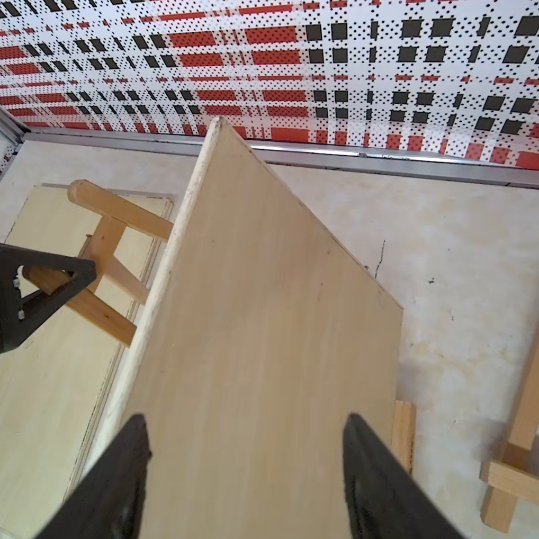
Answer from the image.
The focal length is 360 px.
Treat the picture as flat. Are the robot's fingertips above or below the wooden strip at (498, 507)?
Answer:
above
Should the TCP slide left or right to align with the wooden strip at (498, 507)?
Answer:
right
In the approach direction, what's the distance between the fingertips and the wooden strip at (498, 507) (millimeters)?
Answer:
approximately 128 millimeters
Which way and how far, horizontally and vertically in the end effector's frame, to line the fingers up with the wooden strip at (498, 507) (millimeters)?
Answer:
right 236 millimeters and down 265 millimeters
